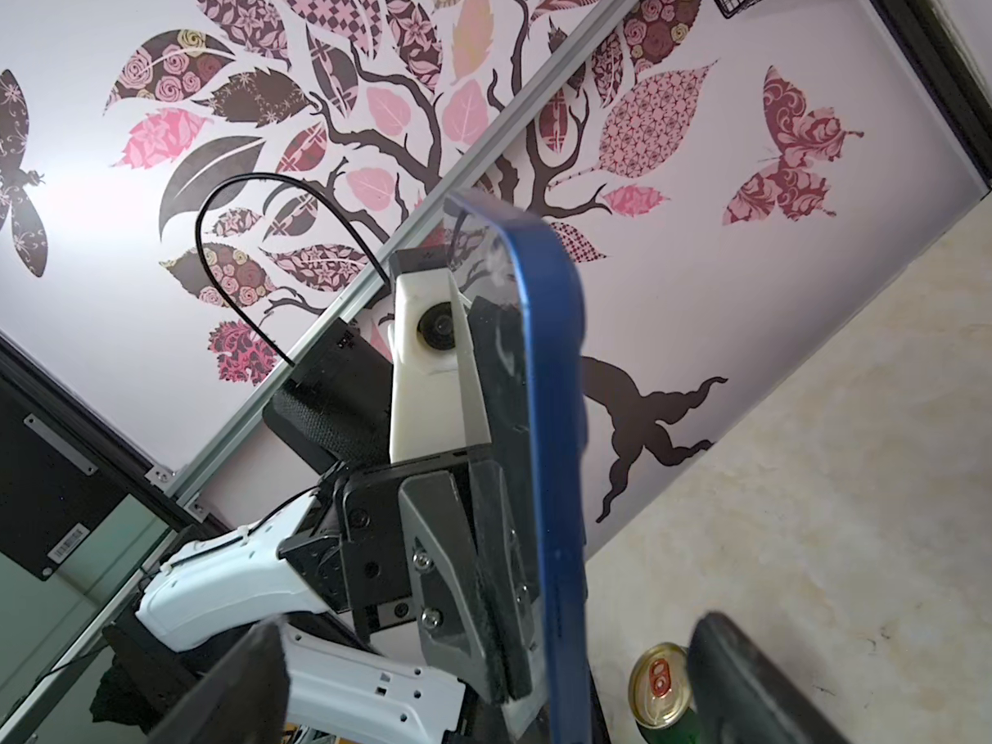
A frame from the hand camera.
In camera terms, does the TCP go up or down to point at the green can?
Down from the camera's view.
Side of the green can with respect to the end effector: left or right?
Pretty sure it's right.
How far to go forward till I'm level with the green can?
That'd be 17.5 cm.
